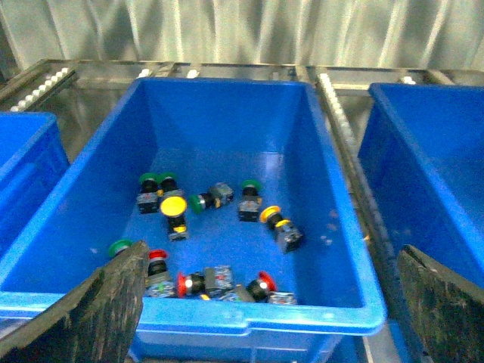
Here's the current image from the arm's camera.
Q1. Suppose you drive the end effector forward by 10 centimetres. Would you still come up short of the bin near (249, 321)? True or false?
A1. False

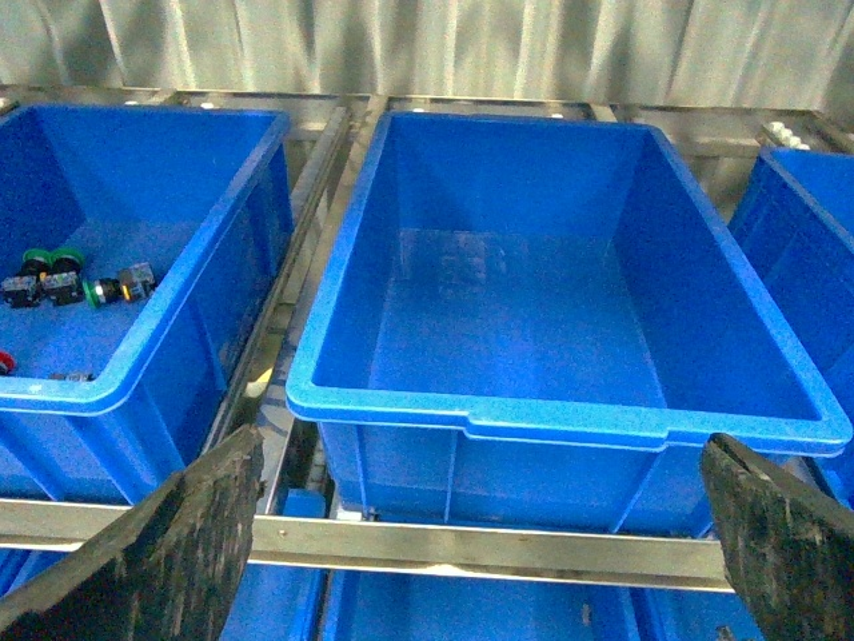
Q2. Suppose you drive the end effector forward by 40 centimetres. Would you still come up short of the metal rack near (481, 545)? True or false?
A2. False

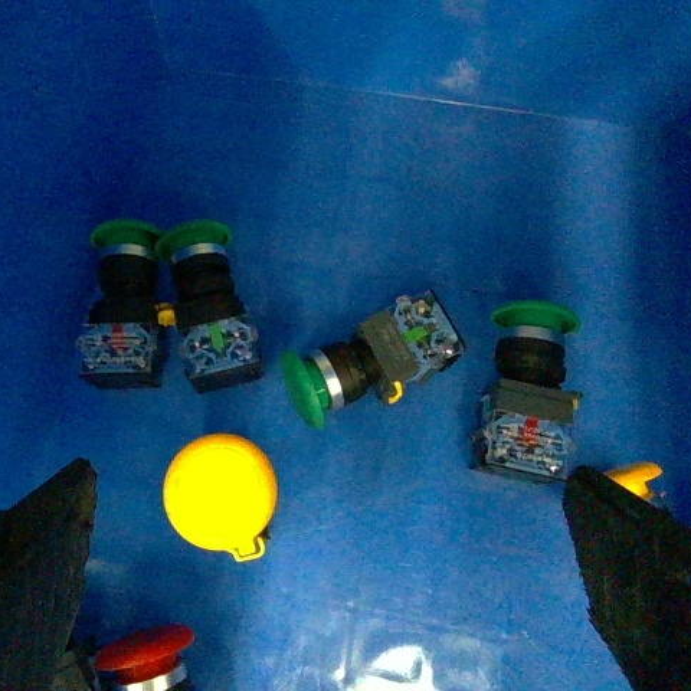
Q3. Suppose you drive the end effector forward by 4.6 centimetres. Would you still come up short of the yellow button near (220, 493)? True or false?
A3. True

